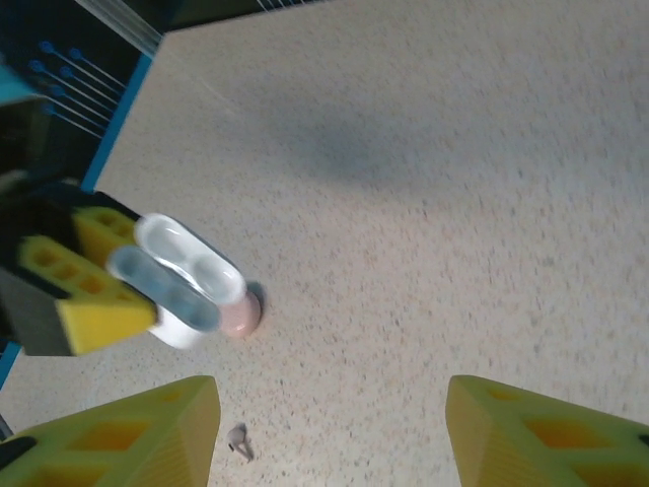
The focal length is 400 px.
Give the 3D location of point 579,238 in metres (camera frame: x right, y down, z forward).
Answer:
(0.177, -0.006, 0.274)

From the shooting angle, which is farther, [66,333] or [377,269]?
[377,269]

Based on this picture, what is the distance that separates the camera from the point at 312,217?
407 millimetres

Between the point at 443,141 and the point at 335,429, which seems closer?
the point at 335,429

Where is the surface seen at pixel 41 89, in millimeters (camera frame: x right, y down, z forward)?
(-483, -268, 666)

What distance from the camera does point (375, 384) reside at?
318mm

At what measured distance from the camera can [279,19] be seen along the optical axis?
21.65 inches

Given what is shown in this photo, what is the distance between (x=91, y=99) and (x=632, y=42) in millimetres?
801

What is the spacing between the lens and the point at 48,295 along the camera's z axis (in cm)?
16.5

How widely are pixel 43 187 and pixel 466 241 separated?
0.285m

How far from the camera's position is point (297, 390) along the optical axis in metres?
0.354

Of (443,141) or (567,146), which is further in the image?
(443,141)

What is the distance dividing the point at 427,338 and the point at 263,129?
12.81 inches

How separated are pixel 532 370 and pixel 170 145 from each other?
1.815ft

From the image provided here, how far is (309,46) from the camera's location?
0.496 m

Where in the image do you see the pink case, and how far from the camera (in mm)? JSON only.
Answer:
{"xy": [240, 316], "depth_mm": 391}

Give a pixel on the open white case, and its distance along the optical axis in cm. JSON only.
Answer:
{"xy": [182, 276], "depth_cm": 19.8}

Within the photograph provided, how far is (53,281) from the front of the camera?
0.558ft

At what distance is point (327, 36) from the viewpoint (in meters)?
0.486
